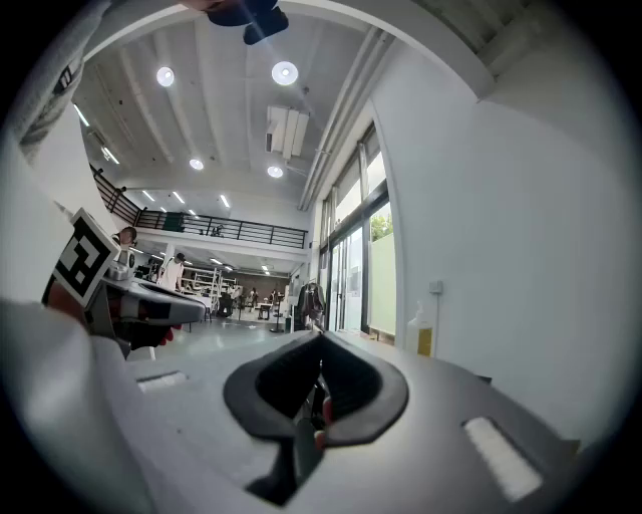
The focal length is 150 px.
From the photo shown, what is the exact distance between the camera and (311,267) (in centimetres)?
469.4

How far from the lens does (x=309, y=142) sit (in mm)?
3785

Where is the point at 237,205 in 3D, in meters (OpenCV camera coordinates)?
(-3.403, -2.130, 5.400)

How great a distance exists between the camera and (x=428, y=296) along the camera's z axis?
0.894 metres

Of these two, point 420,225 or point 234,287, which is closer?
point 420,225

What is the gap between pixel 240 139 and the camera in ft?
12.118

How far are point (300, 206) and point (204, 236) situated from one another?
12.698 feet

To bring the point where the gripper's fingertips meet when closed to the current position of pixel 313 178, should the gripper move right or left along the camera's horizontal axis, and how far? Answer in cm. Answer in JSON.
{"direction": "left", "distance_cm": 28.1}

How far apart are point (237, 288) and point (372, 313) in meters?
5.368

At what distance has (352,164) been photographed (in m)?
3.402

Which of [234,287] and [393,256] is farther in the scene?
[234,287]

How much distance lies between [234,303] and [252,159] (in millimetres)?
5423

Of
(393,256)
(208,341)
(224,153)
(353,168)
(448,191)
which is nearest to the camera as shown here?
(448,191)

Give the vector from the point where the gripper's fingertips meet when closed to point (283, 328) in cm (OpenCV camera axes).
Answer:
(-125.2, 221.6, 444.1)

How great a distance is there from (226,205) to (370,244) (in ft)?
18.995

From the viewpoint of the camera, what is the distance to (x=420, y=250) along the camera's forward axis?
1.018 metres

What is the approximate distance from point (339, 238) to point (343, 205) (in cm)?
91.1

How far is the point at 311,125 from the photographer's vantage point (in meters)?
3.263

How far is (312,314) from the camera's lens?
3373 mm

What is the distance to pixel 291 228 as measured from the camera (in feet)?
18.901

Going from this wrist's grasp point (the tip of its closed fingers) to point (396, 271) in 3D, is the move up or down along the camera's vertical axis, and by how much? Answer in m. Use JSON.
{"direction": "down", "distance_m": 0.059}

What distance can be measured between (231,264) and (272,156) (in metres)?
4.476

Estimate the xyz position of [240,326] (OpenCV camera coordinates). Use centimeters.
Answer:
(-249.2, 207.1, 403.7)

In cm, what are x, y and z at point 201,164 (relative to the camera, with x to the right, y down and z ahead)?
(-406.2, -316.5, 376.4)

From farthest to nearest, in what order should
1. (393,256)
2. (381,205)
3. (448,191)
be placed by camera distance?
(381,205) → (393,256) → (448,191)

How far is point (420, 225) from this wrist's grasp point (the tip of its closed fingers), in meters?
1.245

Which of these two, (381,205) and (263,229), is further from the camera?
(263,229)
